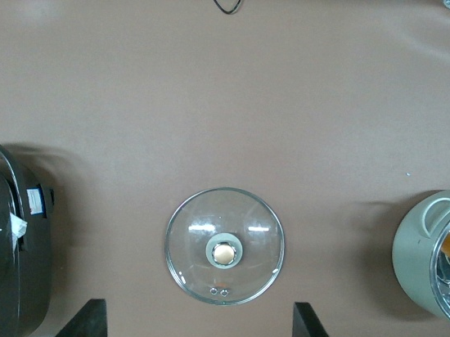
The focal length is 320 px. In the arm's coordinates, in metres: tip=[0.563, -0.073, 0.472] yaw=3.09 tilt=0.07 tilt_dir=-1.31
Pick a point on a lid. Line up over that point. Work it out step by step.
Lid: at (226, 239)
Spot straight below the gripper: (220, 225)
Error right in the image ≈ 0.011 m
Error up in the image ≈ -0.022 m
Image right, in the arm's axes = (cos(yaw), sin(yaw)) = (cos(3.09), sin(3.09)) = (-0.999, 0.052)
Image up, in the arm's axes = (-sin(yaw), cos(yaw)) = (-0.052, -0.999)
Move = error right * image right + error up * image up = 0.011 * (-0.999, 0.052) + (-0.022) * (-0.052, -0.999) = (-0.010, 0.023) m
Goal = tip + move = (0.563, -0.073) + (-0.010, 0.023) = (0.553, -0.050) m
Length of the move = sqrt((-0.010)^2 + 0.023^2) = 0.025 m
Lined up before the move (within 0.02 m)? 0.025 >= 0.02, so no
